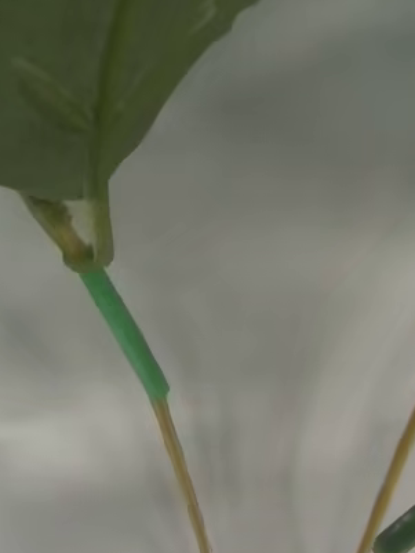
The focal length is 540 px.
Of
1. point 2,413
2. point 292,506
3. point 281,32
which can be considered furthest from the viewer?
point 292,506

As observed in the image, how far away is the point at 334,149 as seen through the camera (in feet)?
0.379

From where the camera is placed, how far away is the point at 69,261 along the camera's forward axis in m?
0.114

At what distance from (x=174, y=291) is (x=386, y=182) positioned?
5.4 cm

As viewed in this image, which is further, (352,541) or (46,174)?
(352,541)

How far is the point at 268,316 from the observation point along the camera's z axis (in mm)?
129

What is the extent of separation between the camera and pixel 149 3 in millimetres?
93

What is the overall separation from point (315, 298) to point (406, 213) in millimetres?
29

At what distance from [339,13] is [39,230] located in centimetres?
7.5

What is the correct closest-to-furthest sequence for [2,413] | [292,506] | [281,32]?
1. [281,32]
2. [2,413]
3. [292,506]

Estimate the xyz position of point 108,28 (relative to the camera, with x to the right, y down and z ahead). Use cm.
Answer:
(-1.8, -4.5, 9.3)

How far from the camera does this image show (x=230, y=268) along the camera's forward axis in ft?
0.401

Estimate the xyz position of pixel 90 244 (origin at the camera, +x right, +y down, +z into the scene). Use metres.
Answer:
(-0.025, -0.007, 0.114)

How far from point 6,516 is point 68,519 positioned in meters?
0.015

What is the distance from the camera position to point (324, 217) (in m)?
0.122

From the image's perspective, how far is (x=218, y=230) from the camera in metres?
0.118

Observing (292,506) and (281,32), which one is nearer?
(281,32)

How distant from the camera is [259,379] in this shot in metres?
0.136

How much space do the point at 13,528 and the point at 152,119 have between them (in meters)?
0.106

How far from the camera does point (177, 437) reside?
0.138m

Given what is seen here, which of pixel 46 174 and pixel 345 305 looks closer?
pixel 46 174

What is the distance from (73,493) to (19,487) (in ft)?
0.042

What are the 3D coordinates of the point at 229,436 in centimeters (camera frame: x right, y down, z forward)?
(0.6, 4.0, 14.1)
